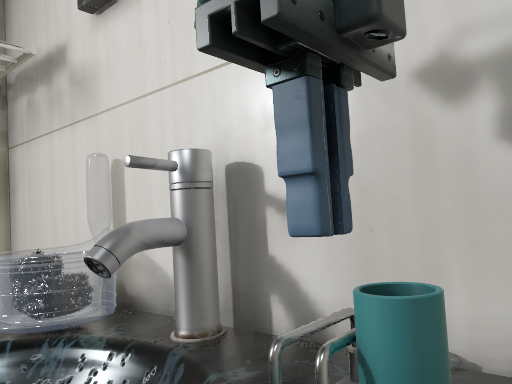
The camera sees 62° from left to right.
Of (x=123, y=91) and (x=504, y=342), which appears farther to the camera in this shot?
(x=123, y=91)

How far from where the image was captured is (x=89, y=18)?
2.104 feet

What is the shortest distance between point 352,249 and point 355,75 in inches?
6.15

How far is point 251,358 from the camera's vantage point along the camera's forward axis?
0.334 metres

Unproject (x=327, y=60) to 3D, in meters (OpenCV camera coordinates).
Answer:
(0.035, -0.064, 0.208)

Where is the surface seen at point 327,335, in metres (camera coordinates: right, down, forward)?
(0.062, 0.124, 0.368)

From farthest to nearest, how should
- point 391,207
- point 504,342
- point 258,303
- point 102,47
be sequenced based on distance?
point 102,47
point 258,303
point 391,207
point 504,342

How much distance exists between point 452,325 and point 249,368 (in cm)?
14.8

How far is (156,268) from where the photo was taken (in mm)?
529

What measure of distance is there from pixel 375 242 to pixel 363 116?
102 mm

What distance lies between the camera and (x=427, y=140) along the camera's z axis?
313 millimetres

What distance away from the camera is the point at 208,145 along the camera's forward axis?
0.468 metres

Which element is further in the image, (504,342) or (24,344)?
(24,344)

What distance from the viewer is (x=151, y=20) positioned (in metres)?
0.538

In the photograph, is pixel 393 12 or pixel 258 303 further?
pixel 258 303

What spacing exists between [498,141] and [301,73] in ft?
0.548

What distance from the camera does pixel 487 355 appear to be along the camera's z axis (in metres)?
0.286

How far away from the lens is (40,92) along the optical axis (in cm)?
75.6

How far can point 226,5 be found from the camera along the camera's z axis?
0.175m

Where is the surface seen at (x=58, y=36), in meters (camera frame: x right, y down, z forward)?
(-0.329, -0.259, 0.710)

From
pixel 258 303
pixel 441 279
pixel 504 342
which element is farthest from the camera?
pixel 258 303

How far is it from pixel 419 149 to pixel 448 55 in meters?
0.069

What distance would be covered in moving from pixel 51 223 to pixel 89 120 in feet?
0.677
